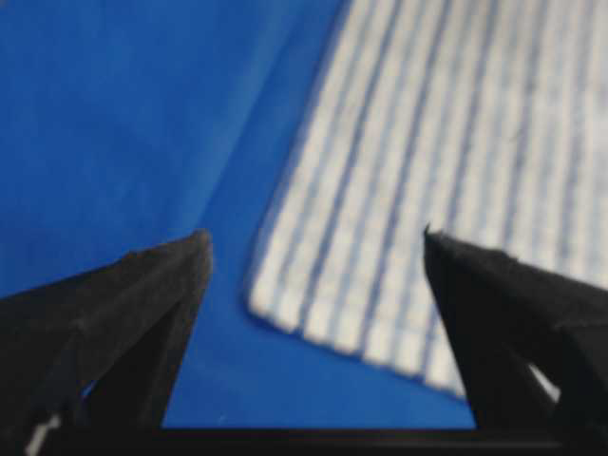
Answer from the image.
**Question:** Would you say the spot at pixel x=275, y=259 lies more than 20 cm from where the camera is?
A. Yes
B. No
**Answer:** A.

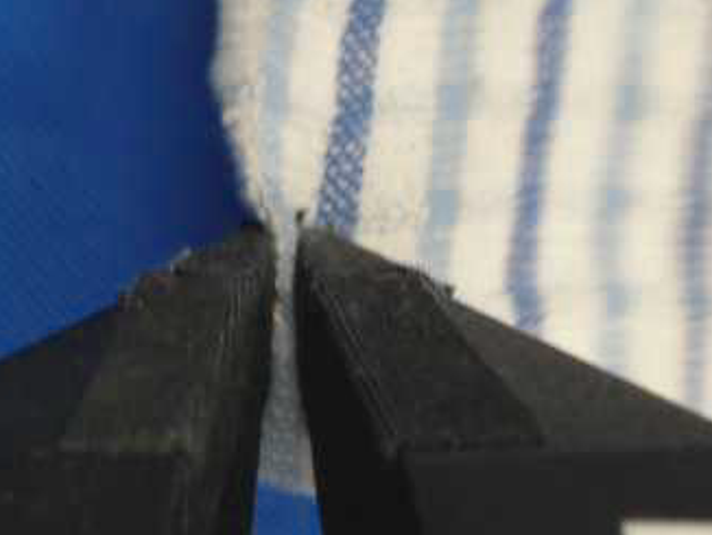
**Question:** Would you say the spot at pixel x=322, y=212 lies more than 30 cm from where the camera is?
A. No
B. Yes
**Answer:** A.

